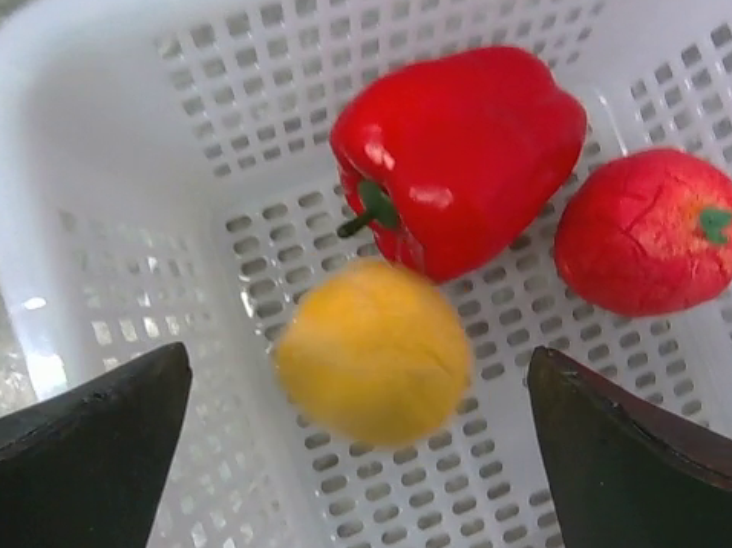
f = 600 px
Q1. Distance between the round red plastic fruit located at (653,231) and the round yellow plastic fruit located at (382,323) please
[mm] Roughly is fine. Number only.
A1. 99

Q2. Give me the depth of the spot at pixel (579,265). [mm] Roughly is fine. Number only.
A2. 228

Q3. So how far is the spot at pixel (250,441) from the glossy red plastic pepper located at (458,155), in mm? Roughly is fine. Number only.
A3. 127

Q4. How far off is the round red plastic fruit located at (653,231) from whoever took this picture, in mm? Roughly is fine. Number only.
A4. 205

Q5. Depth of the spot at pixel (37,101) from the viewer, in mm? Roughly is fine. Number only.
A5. 155

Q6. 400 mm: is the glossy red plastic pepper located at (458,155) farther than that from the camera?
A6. No.

